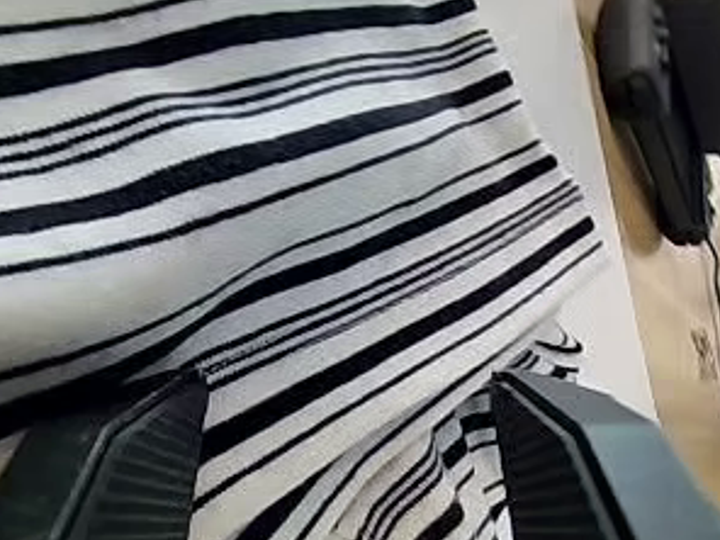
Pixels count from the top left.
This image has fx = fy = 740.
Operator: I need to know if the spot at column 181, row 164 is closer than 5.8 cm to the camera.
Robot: No
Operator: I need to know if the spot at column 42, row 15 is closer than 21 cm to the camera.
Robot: Yes
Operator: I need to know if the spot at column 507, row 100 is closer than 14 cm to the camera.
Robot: No
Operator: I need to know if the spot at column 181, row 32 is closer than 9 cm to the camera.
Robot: No
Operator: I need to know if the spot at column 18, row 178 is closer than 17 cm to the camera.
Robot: Yes
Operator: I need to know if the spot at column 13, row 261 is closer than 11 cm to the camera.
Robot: Yes
